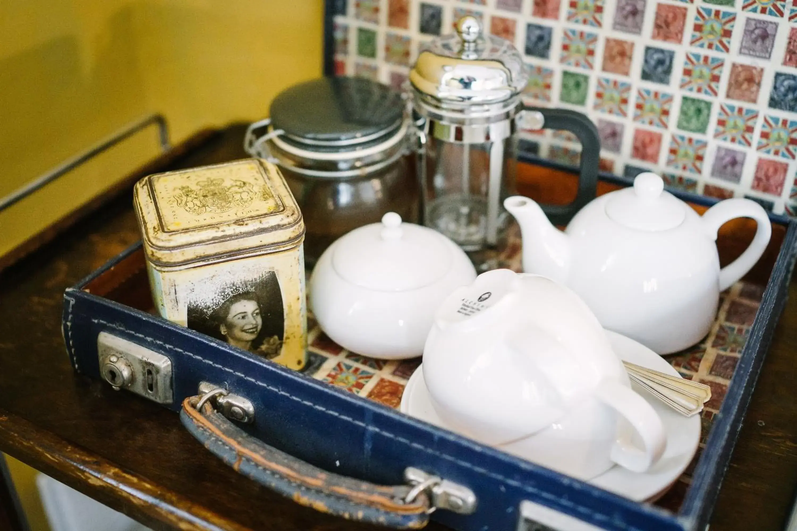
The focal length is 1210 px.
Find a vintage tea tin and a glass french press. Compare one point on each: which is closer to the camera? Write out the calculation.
Vintage tea tin: at (228, 256), depth ≈ 67.6 cm
Glass french press: at (480, 138), depth ≈ 77.0 cm
Comparison: 67.6 < 77.0
Answer: vintage tea tin
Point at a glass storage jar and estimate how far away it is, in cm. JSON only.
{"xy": [340, 155], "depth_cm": 76.9}
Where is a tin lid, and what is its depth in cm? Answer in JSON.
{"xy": [216, 213], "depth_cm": 68.3}
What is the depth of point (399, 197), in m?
0.822
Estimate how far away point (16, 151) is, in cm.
91.9
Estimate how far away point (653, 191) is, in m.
0.705
